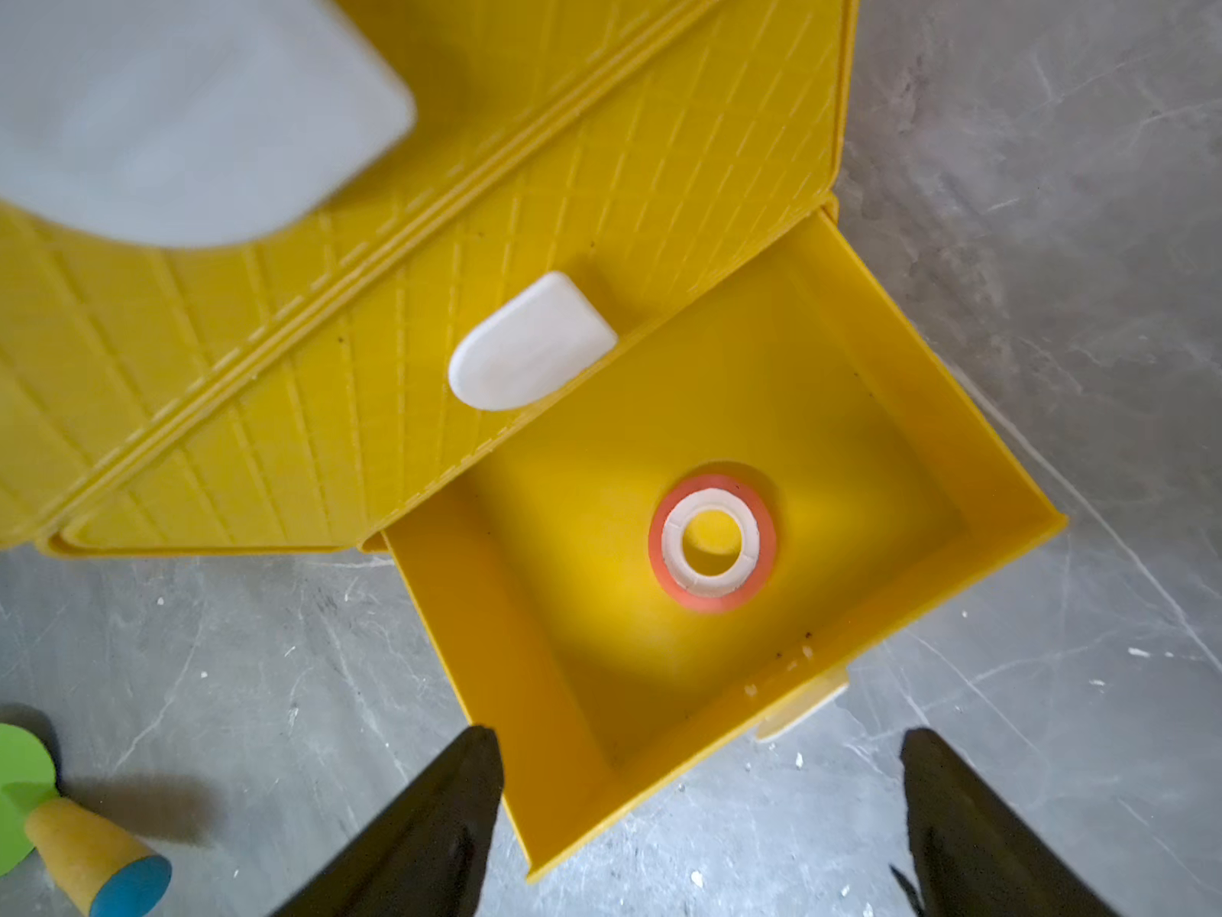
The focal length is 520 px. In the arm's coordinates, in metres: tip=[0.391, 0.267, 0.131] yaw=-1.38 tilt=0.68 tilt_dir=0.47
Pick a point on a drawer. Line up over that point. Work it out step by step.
Drawer: pixel (842, 444)
Spot straight below the gripper: (755, 652)
Gap right in the image ≈ 0.038 m
Gap up in the image ≈ 0.078 m
Image right, in the arm's axes = (cos(yaw), sin(yaw)) = (cos(-1.38), sin(-1.38)) = (0.190, -0.982)
Image up, in the arm's axes = (-sin(yaw), cos(yaw)) = (0.982, 0.190)
Move = gap right · image right + gap up · image up = 0.038 · (0.190, -0.982) + 0.078 · (0.982, 0.190) = (0.084, -0.022) m
New position = tip + move = (0.391, 0.267) + (0.084, -0.022) = (0.475, 0.245) m
Length of the move = √(0.084² + (-0.022)²) = 0.087 m
Lined up before the move (within 0.02 m)? 0.087 ≥ 0.02, so no
